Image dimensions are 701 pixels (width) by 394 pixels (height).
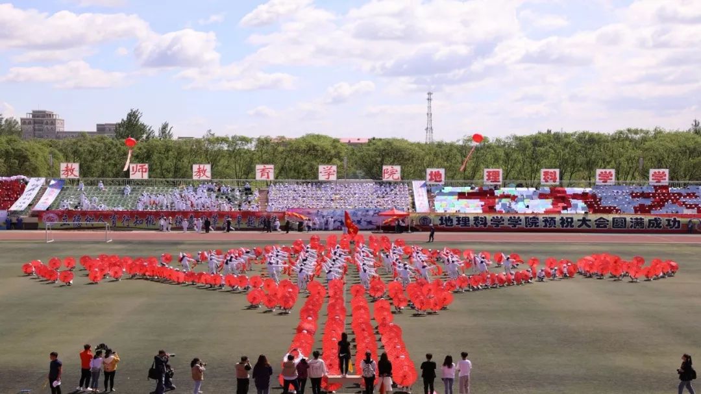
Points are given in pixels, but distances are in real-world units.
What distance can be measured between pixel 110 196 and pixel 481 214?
36.5 metres

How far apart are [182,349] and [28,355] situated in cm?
480

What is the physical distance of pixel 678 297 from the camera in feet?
117

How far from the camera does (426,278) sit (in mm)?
36812

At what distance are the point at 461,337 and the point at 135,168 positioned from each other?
58.9 m

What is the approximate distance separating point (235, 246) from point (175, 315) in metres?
24.7

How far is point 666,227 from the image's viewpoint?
6994 cm

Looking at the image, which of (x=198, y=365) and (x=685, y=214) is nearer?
(x=198, y=365)

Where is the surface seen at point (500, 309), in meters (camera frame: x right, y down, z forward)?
(6.43, 4.80, 32.44)

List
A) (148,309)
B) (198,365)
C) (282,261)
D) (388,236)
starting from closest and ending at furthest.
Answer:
(198,365), (148,309), (282,261), (388,236)

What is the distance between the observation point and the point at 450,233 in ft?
220

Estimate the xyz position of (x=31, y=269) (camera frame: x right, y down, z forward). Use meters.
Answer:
(-17.33, 3.91, 41.22)

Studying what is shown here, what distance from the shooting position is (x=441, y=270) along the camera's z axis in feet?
137

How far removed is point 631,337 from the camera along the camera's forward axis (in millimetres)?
27328

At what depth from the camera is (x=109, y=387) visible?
2109 centimetres

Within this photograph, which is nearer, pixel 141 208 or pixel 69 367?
pixel 69 367

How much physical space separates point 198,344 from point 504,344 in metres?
10.5

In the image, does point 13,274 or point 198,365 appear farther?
point 13,274

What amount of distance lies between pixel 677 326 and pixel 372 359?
45.4 feet

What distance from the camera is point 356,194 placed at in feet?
255

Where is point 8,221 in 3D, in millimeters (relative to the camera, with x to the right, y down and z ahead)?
(-31421, 2208, 69750)

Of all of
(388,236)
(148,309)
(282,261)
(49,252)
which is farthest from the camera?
(388,236)

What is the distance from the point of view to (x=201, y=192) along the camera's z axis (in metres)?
75.9
